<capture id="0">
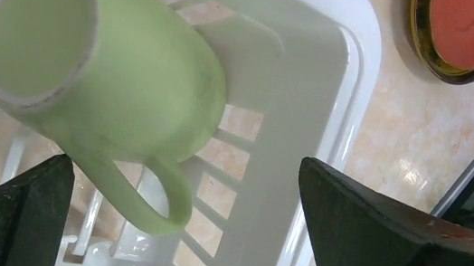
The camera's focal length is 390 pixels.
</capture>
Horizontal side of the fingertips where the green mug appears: left
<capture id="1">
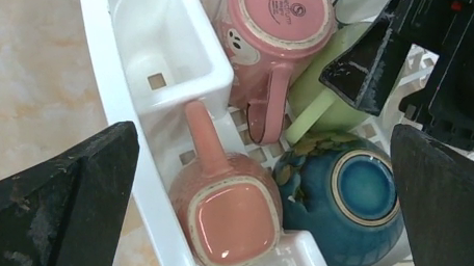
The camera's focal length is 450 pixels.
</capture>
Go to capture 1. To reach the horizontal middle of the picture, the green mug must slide left.
